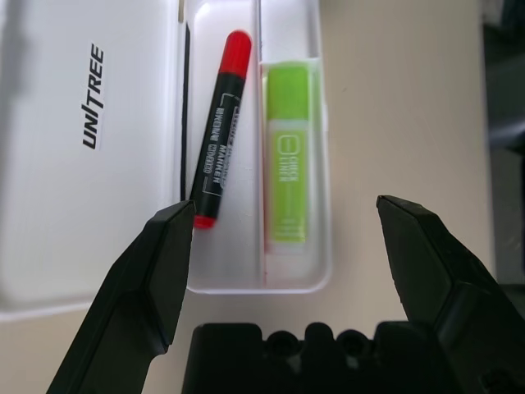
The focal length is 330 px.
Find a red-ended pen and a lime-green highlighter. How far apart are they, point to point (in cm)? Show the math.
Red-ended pen: pixel (221, 125), depth ≈ 18.7 cm
Lime-green highlighter: pixel (287, 82), depth ≈ 19.6 cm
Gap across the image ≈ 4.8 cm
Depth gap = 19.6 − 18.7 = 0.9 cm
Total distance = √(gap across the image² + depth gap²) = √(4.8² + 0.9²) = 4.9 cm
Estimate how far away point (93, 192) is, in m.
0.149
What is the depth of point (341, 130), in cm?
19.9
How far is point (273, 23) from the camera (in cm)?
21.0
